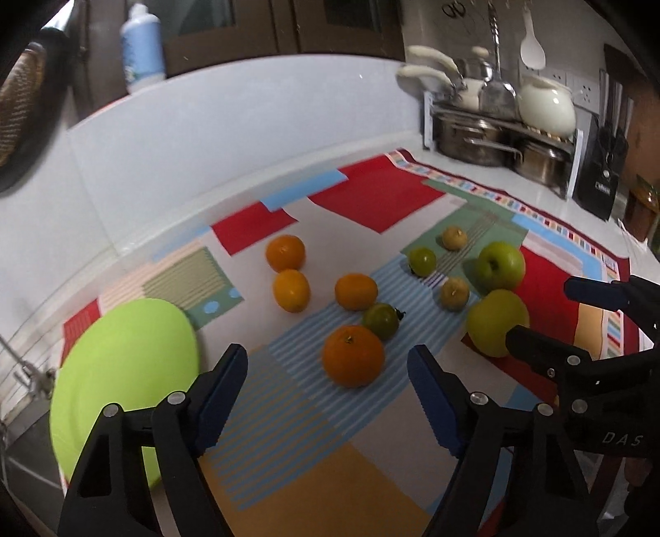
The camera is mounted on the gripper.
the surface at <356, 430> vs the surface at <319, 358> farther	The surface at <319, 358>
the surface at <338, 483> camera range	4.4 inches
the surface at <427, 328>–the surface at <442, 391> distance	4.7 inches
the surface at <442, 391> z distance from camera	2.9 inches
